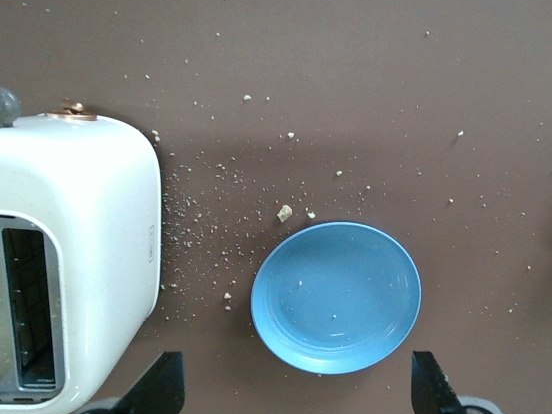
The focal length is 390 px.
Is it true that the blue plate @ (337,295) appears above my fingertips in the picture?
yes
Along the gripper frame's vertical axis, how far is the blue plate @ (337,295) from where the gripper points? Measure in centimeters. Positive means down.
6.3
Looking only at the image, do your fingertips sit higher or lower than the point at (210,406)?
higher
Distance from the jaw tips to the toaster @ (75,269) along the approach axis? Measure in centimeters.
10.0
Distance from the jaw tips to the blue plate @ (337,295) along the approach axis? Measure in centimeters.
29.7
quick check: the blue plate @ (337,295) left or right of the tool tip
right
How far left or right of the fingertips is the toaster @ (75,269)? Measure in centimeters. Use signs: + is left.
16.0
